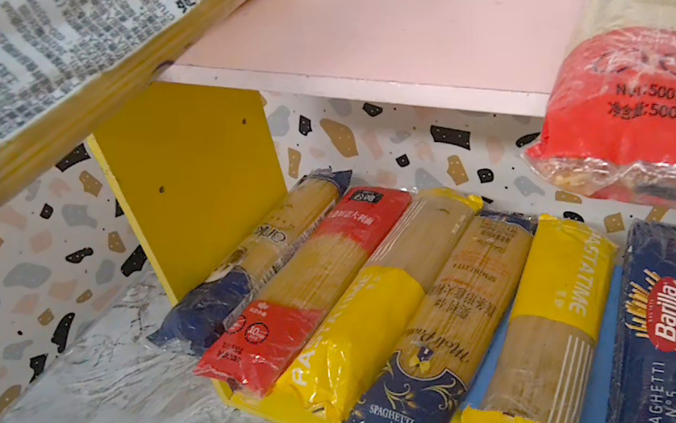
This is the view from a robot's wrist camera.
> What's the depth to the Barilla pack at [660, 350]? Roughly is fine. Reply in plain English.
Along the camera's viewing axis, the Barilla pack at [660, 350] is 38 cm out.
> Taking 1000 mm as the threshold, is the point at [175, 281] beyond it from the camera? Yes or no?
no
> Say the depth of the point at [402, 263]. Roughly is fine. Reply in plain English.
The camera sees the point at [402, 263] at a depth of 53 cm.
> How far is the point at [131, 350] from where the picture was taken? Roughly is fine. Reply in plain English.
The point at [131, 350] lies at roughly 78 cm from the camera.
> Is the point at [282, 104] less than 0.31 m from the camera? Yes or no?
no
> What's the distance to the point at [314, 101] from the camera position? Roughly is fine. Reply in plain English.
From where the picture was taken, the point at [314, 101] is about 74 cm away.
